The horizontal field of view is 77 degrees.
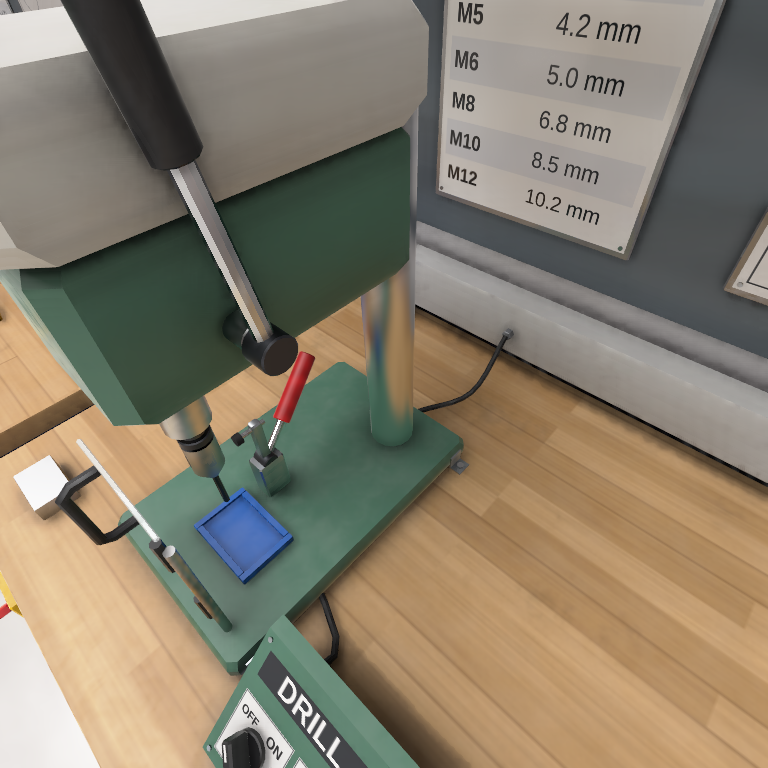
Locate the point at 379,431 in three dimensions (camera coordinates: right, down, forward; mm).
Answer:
(-6, 65, 657)

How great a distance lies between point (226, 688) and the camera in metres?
0.499

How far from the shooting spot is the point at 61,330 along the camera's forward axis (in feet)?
0.879

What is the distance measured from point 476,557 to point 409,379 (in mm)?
233

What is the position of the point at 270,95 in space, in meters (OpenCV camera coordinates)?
(-0.062, -0.157, 0.261)

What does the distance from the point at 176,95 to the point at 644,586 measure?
2.087 ft

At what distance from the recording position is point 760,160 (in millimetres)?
477

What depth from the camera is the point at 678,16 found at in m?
0.455

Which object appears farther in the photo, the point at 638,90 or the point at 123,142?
the point at 638,90

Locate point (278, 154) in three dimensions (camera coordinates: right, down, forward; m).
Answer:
(-0.062, -0.136, 0.284)

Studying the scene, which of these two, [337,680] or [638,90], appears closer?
[337,680]

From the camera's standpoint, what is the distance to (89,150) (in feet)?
0.695

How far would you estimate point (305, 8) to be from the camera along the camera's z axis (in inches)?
10.43

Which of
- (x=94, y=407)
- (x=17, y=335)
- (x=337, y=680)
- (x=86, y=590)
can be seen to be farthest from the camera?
(x=17, y=335)

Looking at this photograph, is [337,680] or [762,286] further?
[762,286]

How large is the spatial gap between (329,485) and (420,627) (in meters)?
0.202

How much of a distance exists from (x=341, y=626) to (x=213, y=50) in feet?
1.740

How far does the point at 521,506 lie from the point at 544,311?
279 millimetres

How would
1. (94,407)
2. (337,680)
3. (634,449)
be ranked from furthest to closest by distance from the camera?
(94,407), (634,449), (337,680)

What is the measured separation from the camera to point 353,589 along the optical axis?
56.6 centimetres

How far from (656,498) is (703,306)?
253mm

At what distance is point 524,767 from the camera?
446 mm

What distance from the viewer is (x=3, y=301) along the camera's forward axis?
1.006 metres
